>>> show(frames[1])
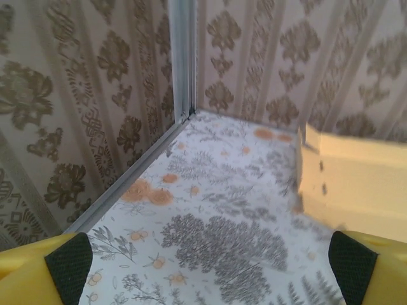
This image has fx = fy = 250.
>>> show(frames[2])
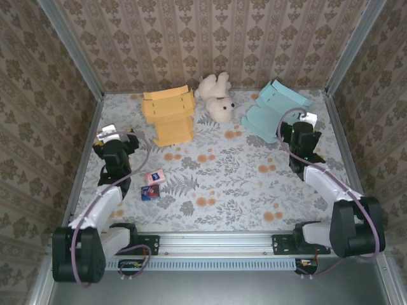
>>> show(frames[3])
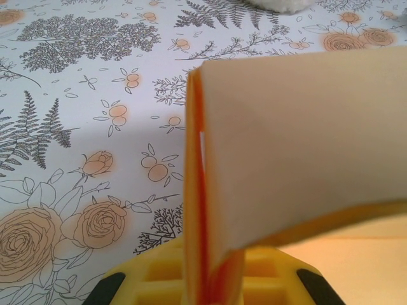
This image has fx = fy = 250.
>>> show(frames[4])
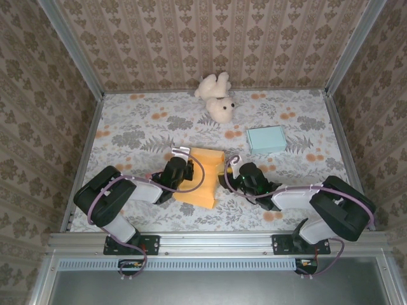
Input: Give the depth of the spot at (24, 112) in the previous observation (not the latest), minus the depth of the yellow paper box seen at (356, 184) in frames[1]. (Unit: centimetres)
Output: -20.0 cm
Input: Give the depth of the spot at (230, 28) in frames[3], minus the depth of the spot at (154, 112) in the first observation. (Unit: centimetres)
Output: -25.7 cm
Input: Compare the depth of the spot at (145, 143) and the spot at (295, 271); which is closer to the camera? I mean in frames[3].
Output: the spot at (295, 271)
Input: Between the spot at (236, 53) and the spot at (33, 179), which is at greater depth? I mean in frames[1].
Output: the spot at (236, 53)
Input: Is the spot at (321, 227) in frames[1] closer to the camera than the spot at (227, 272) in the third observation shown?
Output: no
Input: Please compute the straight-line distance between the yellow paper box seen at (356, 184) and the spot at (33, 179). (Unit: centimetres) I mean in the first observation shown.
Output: about 44.7 cm
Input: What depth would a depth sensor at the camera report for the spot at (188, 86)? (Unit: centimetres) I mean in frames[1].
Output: about 54.3 cm
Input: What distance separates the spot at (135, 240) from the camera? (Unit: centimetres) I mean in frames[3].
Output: about 13.1 cm
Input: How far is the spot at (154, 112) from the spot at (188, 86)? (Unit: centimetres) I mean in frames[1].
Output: about 10.1 cm
